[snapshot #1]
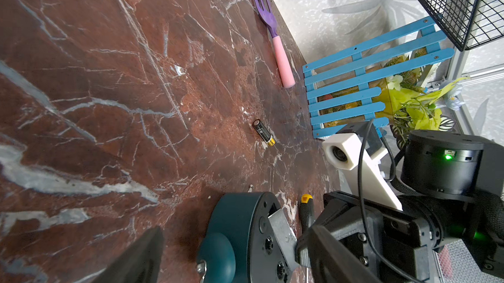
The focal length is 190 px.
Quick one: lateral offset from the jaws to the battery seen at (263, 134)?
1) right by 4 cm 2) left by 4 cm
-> 1)
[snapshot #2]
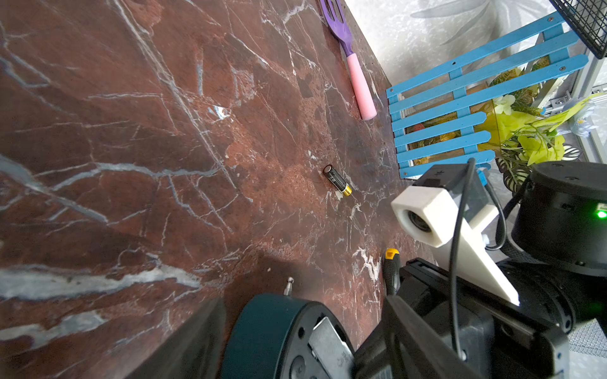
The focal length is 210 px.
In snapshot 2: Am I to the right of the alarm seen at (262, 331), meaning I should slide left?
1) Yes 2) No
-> 1)
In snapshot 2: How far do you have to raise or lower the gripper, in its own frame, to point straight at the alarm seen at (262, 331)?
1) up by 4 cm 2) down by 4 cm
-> 2)
